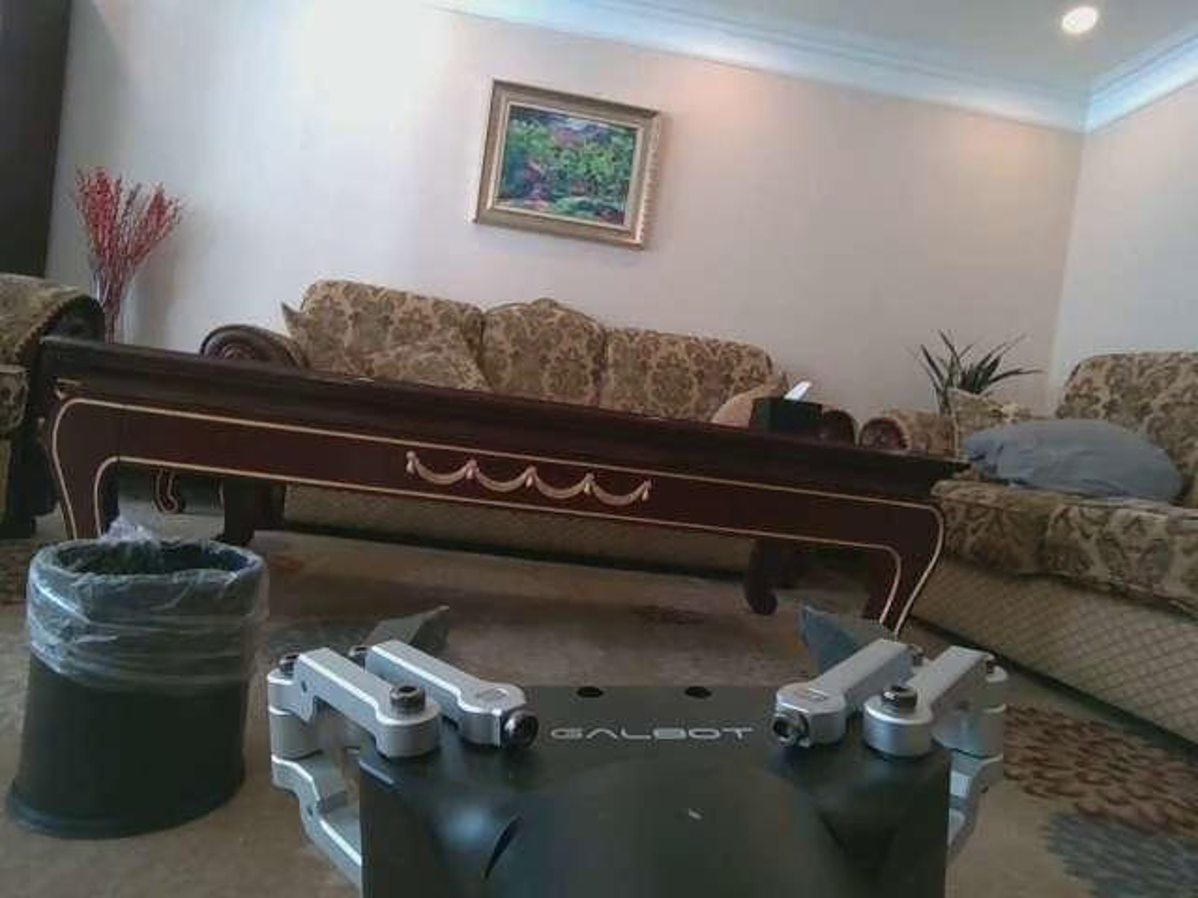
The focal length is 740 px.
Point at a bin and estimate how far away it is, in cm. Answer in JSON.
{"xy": [141, 676], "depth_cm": 72.6}
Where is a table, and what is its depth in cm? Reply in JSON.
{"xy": [489, 470], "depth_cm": 134.8}
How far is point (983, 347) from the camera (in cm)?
364.5
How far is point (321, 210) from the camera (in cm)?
327.1
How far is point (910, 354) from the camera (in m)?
3.60
